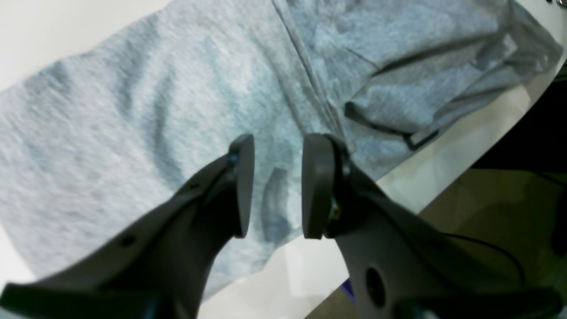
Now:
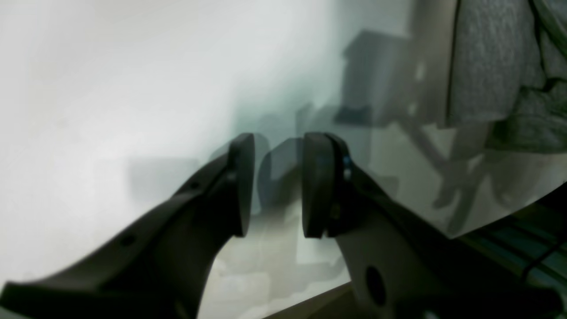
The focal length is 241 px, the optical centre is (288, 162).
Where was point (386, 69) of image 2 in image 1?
hidden
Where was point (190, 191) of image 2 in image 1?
on the gripper
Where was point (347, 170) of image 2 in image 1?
on the gripper
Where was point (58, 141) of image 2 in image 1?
out of view
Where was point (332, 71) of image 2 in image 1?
hidden
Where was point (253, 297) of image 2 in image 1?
out of view
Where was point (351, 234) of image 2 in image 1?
on the gripper
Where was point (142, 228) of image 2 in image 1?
on the gripper
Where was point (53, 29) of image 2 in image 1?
out of view
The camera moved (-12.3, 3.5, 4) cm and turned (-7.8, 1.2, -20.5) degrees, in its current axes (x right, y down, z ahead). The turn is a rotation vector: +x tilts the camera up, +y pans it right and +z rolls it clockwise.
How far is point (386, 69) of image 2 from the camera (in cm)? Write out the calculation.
In image 1: hidden, so can't triangulate
Depth by eye ≈ 12.8 cm
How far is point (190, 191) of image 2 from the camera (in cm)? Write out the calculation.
In image 1: it moves with the camera, so can't triangulate
Depth by eye ≈ 8.0 cm
